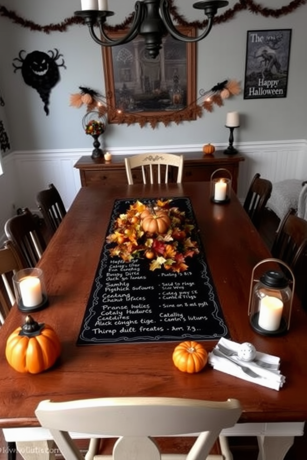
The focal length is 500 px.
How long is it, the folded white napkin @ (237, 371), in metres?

0.19

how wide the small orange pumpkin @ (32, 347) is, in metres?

0.14

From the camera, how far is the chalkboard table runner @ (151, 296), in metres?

1.51

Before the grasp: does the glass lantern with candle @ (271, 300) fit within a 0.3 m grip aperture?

yes

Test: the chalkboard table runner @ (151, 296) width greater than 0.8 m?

no

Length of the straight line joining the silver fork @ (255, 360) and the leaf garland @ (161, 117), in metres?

2.67

